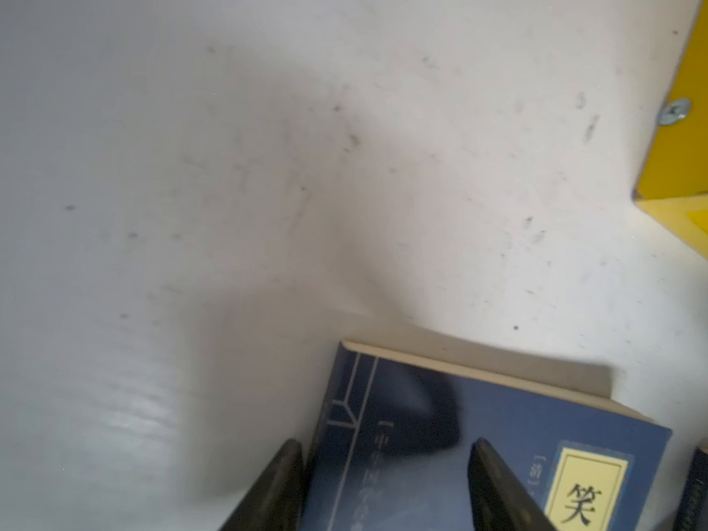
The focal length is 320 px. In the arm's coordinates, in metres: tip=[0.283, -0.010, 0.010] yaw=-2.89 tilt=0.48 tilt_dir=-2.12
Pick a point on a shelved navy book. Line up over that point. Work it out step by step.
Shelved navy book: pixel (406, 413)
Spot straight below the gripper: (381, 457)
Gap right in the image ≈ 0.005 m
Gap up in the image ≈ 0.015 m
Image right, in the arm's axes = (cos(yaw), sin(yaw)) = (cos(-2.89), sin(-2.89)) = (-0.969, -0.249)
Image up, in the arm's axes = (-sin(yaw), cos(yaw)) = (0.249, -0.969)
Move = gap right * image right + gap up * image up = 0.005 * (-0.969, -0.249) + 0.015 * (0.249, -0.969) = (-0.001, -0.016) m
Target = tip + move = (0.283, -0.010) + (-0.001, -0.016) = (0.282, -0.026) m
Distance to move = sqrt((-0.001)^2 + (-0.016)^2) = 0.016 m
Lined up before the move (within 0.02 m)? 0.016 < 0.02, so yes
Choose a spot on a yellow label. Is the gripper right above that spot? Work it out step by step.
Yellow label: pixel (588, 481)
Spot straight below the gripper: (381, 457)
Gap right in the image ≈ 0.071 m
Gap up in the image ≈ -0.018 m
Image right, in the arm's axes = (cos(yaw), sin(yaw)) = (cos(-2.89), sin(-2.89)) = (-0.969, -0.249)
Image up, in the arm's axes = (-sin(yaw), cos(yaw)) = (0.249, -0.969)
Move = gap right * image right + gap up * image up = 0.071 * (-0.969, -0.249) + (-0.018) * (0.249, -0.969) = (-0.073, 0.000) m
Target = tip + move = (0.283, -0.010) + (-0.073, 0.000) = (0.210, -0.010) m
Distance to move = sqrt((-0.073)^2 + 0.000^2) = 0.073 m
Lined up (within 0.02 m)? 0.073 >= 0.02, so no
